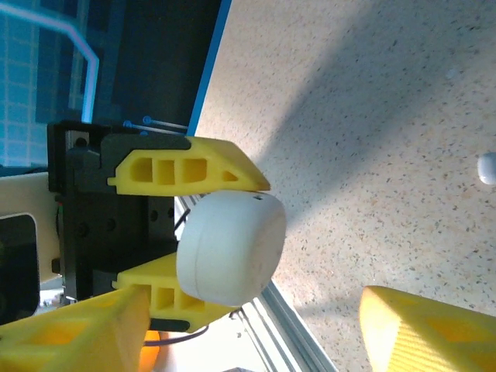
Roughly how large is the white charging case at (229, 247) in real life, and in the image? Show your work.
Actual size: about 4.0 cm
Opposite edges: (218, 303), (242, 191)
Size in the image = sqrt((242 - 218)^2 + (303 - 191)^2) = 115 px
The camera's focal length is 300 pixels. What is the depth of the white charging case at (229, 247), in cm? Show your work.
Distance from the camera = focal length * actual size / size in the image = 300 * 4.0 / 115 = 10.4 cm
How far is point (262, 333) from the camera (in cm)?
40.6
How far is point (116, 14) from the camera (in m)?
0.554
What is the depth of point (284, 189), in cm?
39.1
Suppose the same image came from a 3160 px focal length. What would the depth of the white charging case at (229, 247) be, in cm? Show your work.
Distance from the camera = focal length * actual size / size in the image = 3160 * 4.0 / 115 = 109.9 cm
